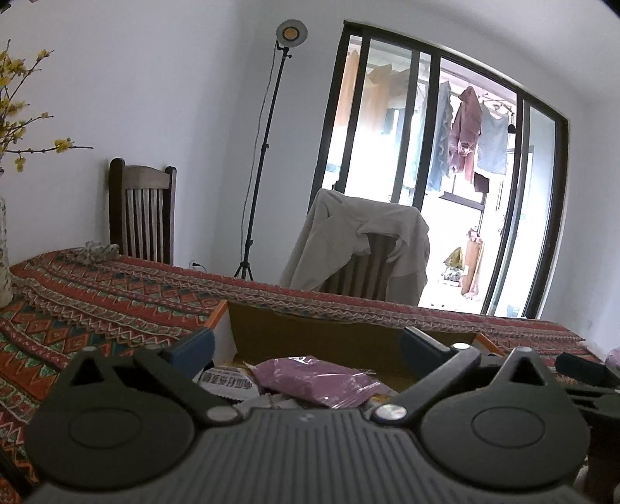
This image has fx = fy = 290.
The estimated depth of the open brown cardboard box near 310,330 from the camera is 0.323 metres.
Seen from the camera, the surface at 473,260 lies at a depth of 3.575 metres.
Along the depth axis, the surface at 233,227 lies beyond the surface at 150,69 by 1.159 metres.
Comparing how far the surface at 259,15 and the mauve plastic snack packet near 322,382 are from the camera, the nearer is the mauve plastic snack packet near 322,382.
The distance between the lens and the surface at 165,302 is 0.421 metres.
Of the surface at 424,309 and the surface at 328,256, the camera is closer to the surface at 424,309.
As the crow flies, the open brown cardboard box near 310,330 to the surface at 259,15 is 2.115 metres.
